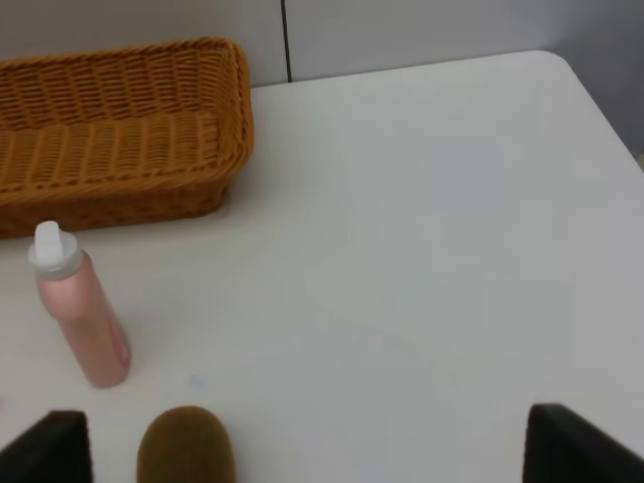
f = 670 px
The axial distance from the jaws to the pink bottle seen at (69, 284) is 9.6 in.
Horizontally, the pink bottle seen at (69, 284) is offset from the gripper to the left.
